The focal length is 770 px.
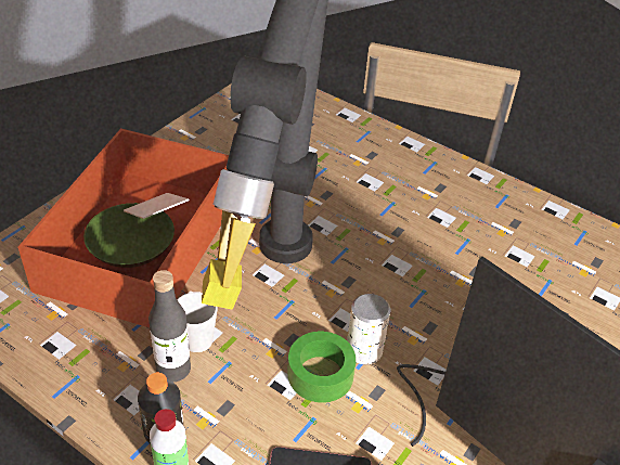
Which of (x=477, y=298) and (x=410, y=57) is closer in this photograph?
(x=477, y=298)

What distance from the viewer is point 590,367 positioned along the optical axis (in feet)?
2.886

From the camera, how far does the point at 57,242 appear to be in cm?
148.2

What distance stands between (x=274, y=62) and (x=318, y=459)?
2.016 ft

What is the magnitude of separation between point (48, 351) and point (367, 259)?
2.069 ft

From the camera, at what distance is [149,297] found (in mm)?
1338

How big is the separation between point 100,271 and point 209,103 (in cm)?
71.2

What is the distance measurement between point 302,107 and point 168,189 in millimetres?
458

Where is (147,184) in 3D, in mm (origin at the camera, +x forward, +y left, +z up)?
(1680, 353, 104)

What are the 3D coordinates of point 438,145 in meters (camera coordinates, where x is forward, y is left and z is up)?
(1.842, -0.306, 0.206)

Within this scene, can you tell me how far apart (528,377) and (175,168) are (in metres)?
0.937

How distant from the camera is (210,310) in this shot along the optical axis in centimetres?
135.7

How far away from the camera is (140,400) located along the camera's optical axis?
117.2 cm

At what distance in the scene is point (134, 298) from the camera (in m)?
1.353

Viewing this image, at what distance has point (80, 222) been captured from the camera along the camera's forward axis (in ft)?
5.087

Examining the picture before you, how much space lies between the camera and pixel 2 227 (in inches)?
109.08

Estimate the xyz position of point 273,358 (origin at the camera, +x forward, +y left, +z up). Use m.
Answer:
(1.365, 0.064, -0.223)

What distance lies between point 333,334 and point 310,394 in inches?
4.58

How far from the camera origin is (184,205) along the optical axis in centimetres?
163.8
